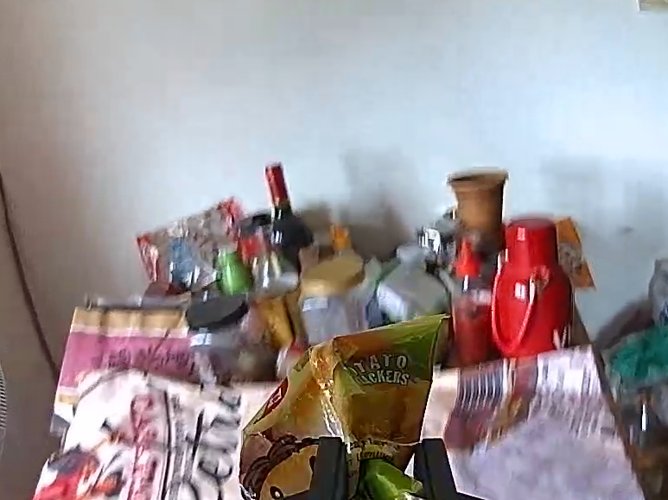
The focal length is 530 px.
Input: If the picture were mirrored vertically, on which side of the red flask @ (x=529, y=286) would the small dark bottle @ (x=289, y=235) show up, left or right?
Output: Left.
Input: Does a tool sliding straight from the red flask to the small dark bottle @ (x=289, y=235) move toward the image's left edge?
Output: Yes.
